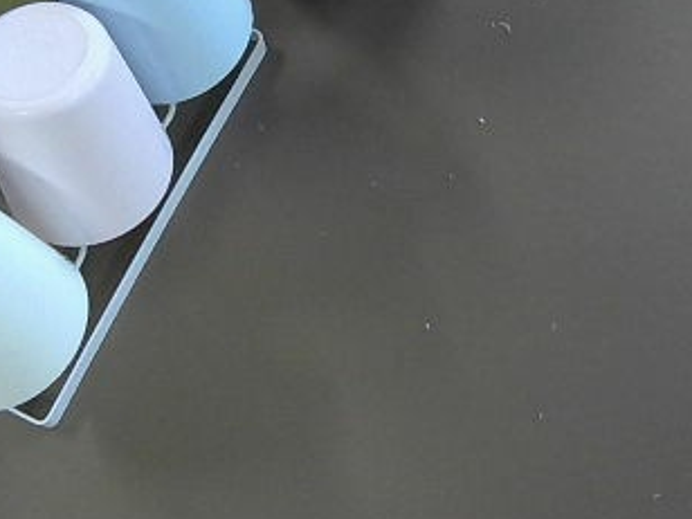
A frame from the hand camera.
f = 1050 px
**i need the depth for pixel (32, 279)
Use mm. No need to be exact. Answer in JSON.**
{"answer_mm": 397}

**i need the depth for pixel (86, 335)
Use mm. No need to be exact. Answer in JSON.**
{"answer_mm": 516}

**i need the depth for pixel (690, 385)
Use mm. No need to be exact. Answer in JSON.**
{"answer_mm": 496}

